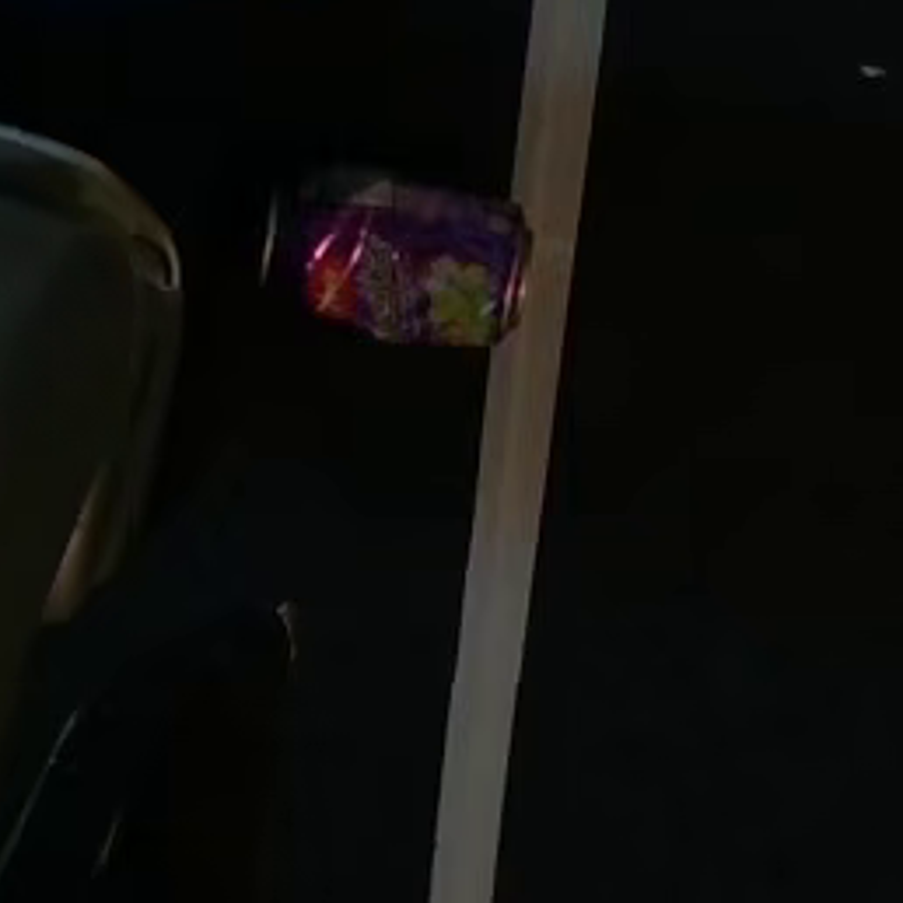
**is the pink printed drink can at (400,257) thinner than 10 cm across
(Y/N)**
Y.

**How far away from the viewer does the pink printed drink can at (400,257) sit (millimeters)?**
493 mm.

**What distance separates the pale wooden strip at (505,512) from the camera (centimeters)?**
57 cm.

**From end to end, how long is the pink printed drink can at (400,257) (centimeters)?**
9 cm.

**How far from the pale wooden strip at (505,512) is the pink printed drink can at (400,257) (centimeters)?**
12 cm.

